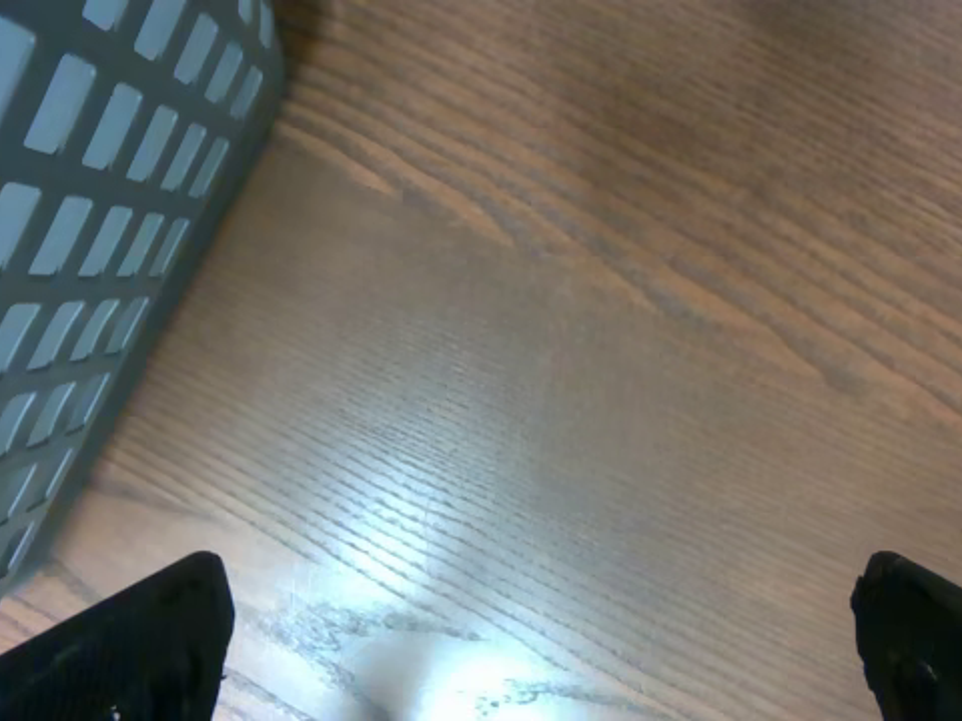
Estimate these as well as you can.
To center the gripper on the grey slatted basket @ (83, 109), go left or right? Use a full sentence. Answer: From the hand's current position, the grey slatted basket @ (83, 109) is to the left.
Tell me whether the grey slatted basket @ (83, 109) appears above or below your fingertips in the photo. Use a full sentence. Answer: The grey slatted basket @ (83, 109) appears above the fingertips in the photo.
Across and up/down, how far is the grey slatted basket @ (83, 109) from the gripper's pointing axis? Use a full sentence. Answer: Aligning the claw with the grey slatted basket @ (83, 109) in gripper coordinates takes 12.4 centimetres to the left and 5.7 centimetres up.
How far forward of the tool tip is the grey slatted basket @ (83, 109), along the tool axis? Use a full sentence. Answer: In the gripper's forward direction, the gap from the tips to the grey slatted basket @ (83, 109) measures 11.8 centimetres.
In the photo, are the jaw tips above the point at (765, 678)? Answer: Yes.
